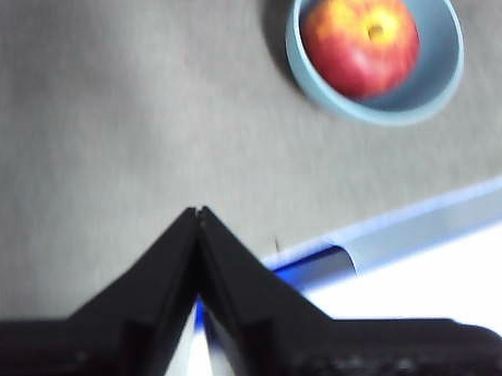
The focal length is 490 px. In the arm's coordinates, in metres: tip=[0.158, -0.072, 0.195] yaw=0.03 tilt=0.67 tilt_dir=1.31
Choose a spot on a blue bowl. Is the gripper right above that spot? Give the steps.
Blue bowl: pixel (427, 89)
Spot straight below the gripper: (131, 255)
Error right in the image: about 0.184 m
Error up in the image: about 0.103 m
Image right, in the arm's axes = (cos(yaw), sin(yaw)) = (cos(0.03), sin(0.03)) = (1.000, 0.030)
Image up, in the arm's axes = (-sin(yaw), cos(yaw)) = (-0.030, 1.000)
Move = error right * image right + error up * image up = 0.184 * (1.000, 0.030) + 0.103 * (-0.030, 1.000) = (0.181, 0.109) m
Target = tip + move = (0.158, -0.072) + (0.181, 0.109) = (0.339, 0.037) m
Length of the move = sqrt(0.181^2 + 0.109^2) = 0.211 m
Lined up (within 0.02 m)? 0.211 >= 0.02, so no
